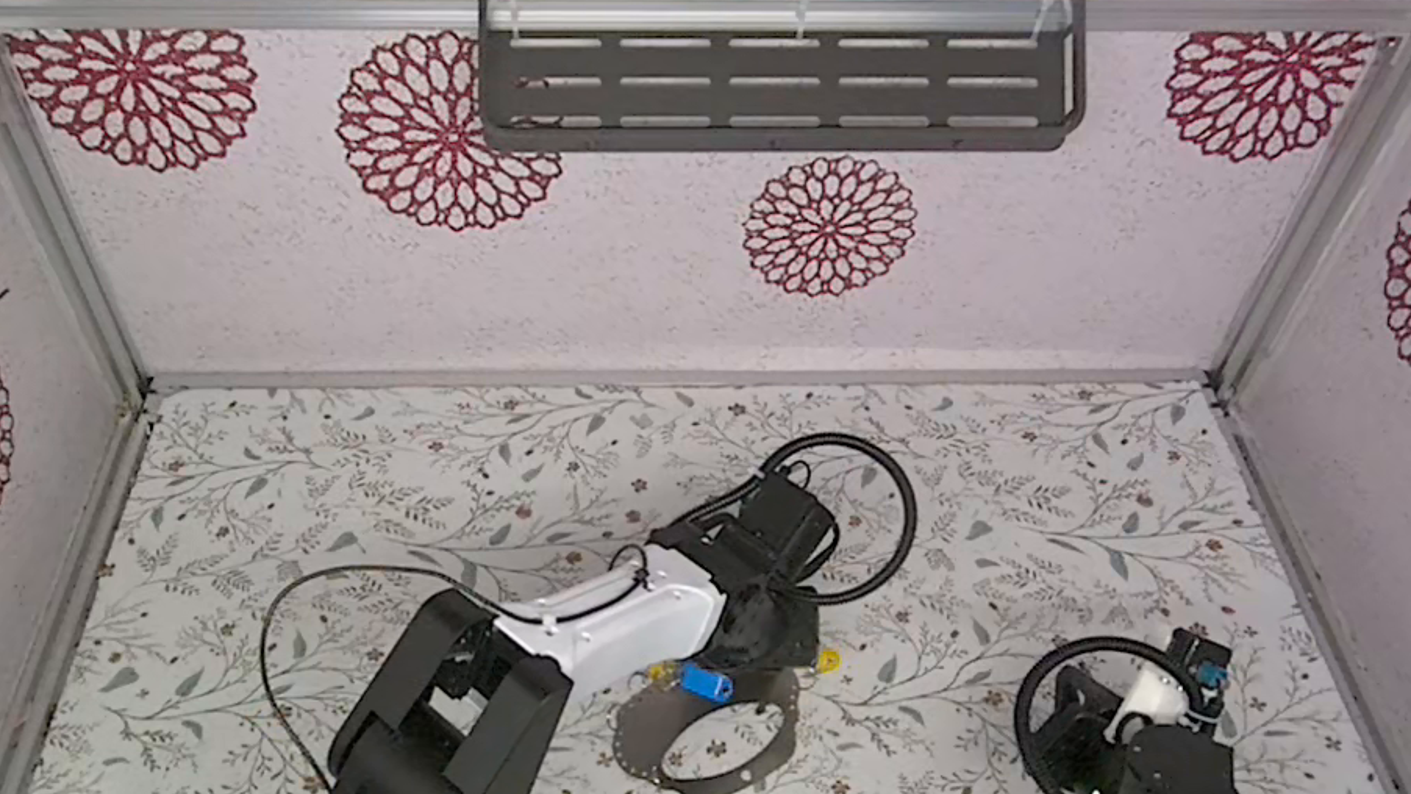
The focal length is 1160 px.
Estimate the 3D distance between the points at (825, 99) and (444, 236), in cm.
39.9
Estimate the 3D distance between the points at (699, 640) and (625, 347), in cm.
57.3
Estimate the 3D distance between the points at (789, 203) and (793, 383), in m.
0.21
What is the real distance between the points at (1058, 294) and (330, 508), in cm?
77.7
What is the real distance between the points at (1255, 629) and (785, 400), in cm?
48.8
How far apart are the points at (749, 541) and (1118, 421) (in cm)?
57.9
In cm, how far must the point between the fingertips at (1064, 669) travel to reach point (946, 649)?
14.7
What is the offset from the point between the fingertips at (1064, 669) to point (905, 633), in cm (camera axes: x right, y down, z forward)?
-8.8, -1.0, 14.7
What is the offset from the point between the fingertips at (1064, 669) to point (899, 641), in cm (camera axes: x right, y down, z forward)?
-9.5, -0.3, 14.4
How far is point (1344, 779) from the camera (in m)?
0.95
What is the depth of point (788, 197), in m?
1.12
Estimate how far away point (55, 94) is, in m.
1.02
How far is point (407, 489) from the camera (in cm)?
114.7
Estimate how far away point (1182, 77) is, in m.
1.02
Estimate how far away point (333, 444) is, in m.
1.19
